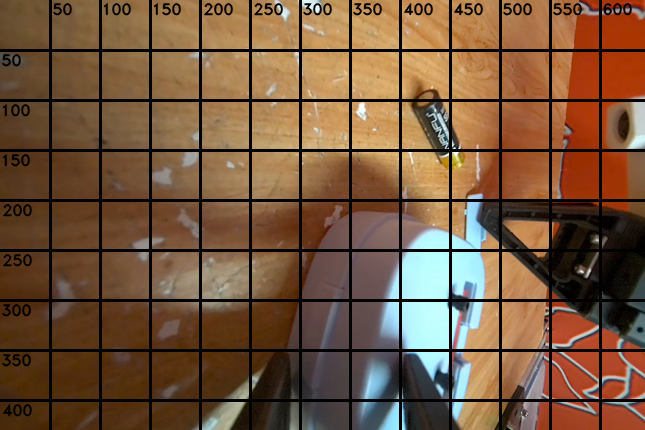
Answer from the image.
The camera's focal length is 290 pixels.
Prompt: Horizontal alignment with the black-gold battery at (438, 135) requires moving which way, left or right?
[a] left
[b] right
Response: b

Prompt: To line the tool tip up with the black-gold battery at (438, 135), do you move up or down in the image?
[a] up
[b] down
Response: a

